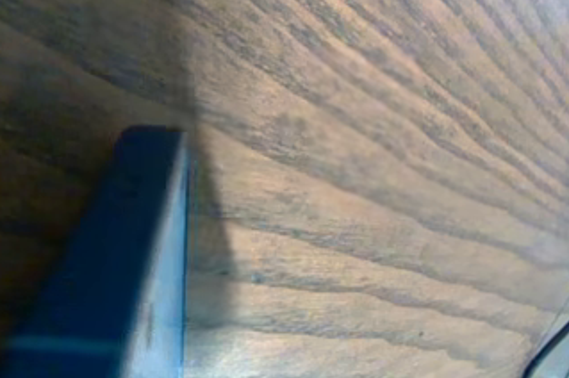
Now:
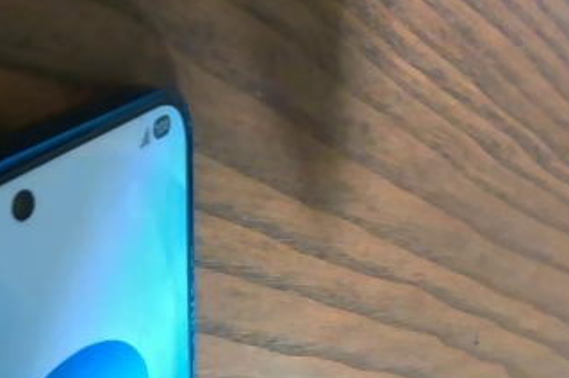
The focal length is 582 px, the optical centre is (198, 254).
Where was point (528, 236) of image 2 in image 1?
[468, 218]
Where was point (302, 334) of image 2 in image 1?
[243, 369]
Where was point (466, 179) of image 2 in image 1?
[409, 168]
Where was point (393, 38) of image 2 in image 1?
[327, 14]
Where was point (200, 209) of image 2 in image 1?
hidden
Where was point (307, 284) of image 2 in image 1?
[245, 314]
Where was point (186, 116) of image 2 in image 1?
moved
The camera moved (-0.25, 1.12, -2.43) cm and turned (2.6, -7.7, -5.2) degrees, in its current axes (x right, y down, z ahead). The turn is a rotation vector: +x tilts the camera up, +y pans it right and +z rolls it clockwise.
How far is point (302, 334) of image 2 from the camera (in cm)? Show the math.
In image 1: (243, 369)
Lens distortion: small
Without the rotation = (243, 369) rotated by (-2.6, 7.7, 5.2) degrees = (312, 406)
Disparity in y = 406 − 334 = 72 px
Pixels from centre = 406 − 254 = 152 px
Depth = (focal length × move down − pixels from centre × move ahead) / disparity = (582 × 1.12 − 152 × (-2.43)) / 72 = (651.84 − (-369.36)) / 72 = 1021.2 / 72 = 14.2 cm
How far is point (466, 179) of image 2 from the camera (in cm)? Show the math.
In image 1: (409, 168)
Lens distortion: small
Without the rotation = (409, 168) rotated by (-2.6, 7.7, 5.2) degrees = (507, 215)
Disparity in x = 507 − 466 = 41 px
Pixels from centre = 507 − 198 = 309 px
Depth = (focal length × move right − pixels from centre × move ahead) / disparity = (582 × (-0.25) − 309 × (-2.43)) / 41 = (-145.5 − (-750.87)) / 41 = 605.37 / 41 = 14.8 cm
